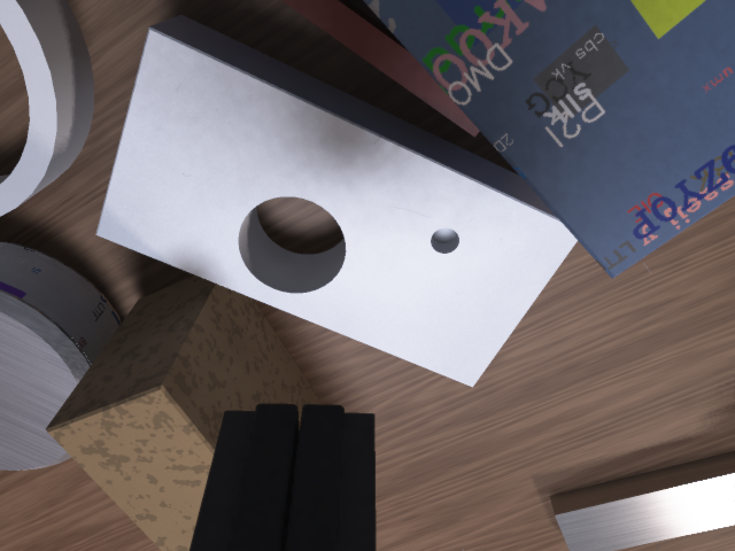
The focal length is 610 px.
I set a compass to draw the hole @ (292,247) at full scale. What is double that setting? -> roughly 3.3 cm
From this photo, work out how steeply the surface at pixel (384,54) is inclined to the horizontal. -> roughly 0°
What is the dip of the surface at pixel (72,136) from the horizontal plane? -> roughly 90°
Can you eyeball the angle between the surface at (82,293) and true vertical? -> roughly 0°
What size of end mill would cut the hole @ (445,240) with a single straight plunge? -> roughly 0.8 cm
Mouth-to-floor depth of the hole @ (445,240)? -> roughly 0.7 cm
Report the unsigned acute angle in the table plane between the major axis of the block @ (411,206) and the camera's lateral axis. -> roughly 25°
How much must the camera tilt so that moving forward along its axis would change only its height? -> roughly 30°
